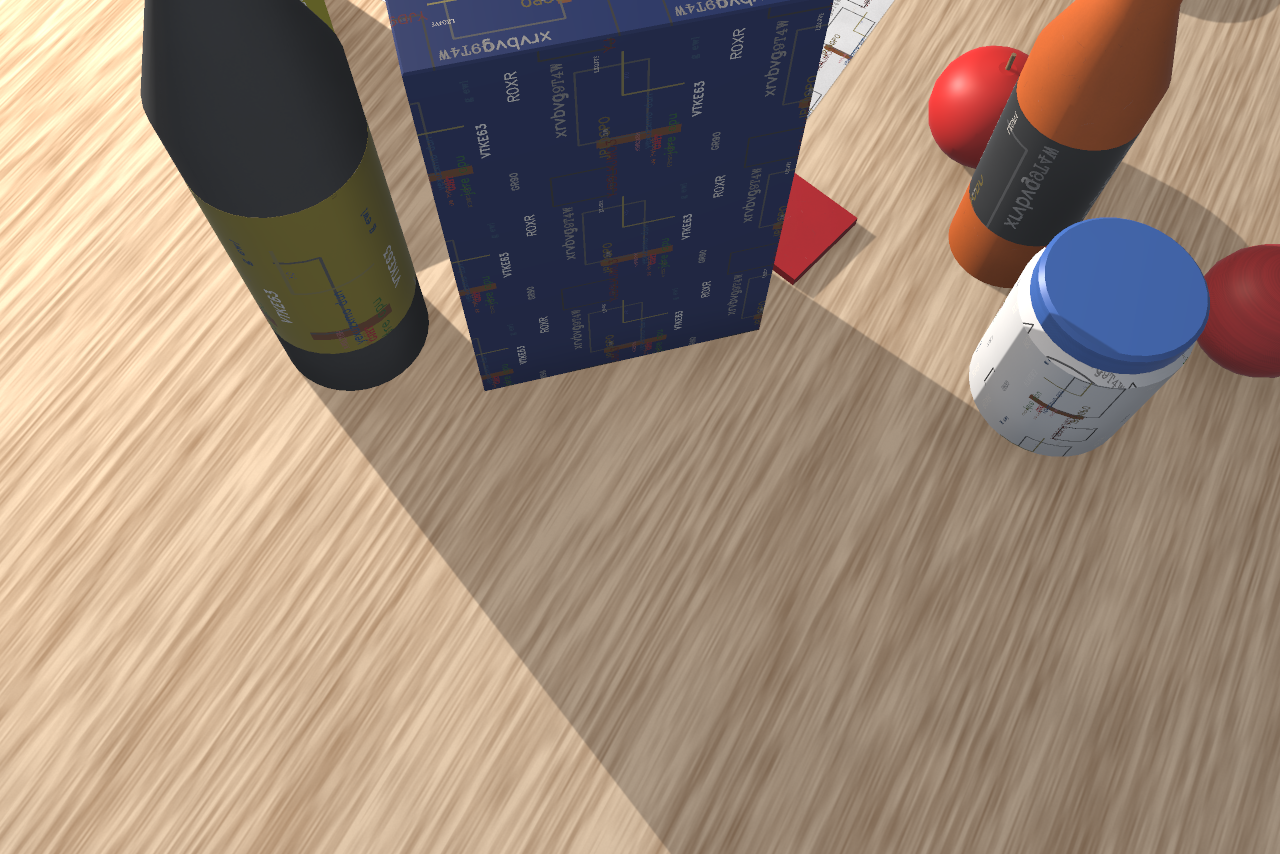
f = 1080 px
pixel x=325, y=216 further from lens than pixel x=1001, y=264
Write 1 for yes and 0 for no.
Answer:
0
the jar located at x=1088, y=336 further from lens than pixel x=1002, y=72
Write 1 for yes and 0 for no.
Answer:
0
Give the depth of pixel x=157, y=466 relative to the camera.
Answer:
53.7 cm.
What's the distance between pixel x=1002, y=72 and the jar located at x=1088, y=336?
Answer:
18.7 cm.
